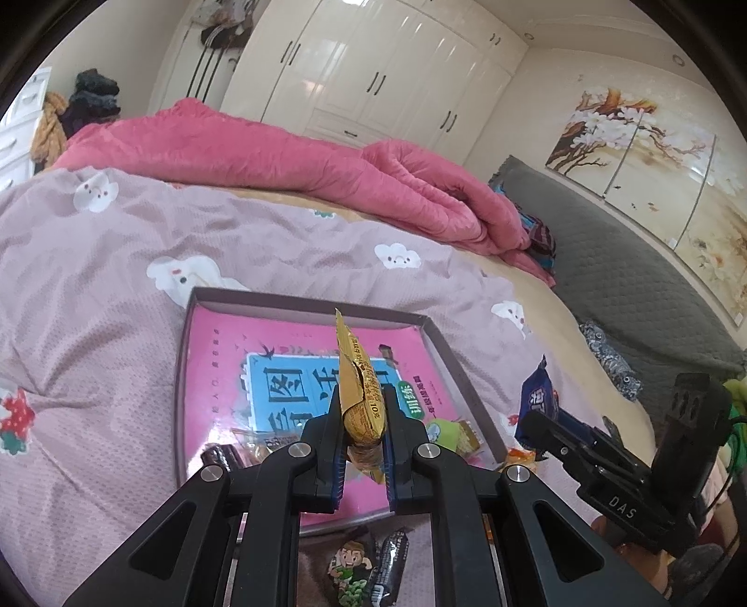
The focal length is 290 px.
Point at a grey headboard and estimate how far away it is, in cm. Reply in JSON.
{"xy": [613, 279], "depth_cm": 107.6}
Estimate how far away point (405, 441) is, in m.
0.086
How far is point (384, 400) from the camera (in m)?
0.110
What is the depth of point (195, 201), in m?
0.375
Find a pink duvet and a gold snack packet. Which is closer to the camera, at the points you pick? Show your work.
Pink duvet: at (392, 179), depth ≈ 77.1 cm
Gold snack packet: at (362, 399), depth ≈ 9.7 cm
Comparison: 9.7 < 77.1
Closer to the camera: gold snack packet
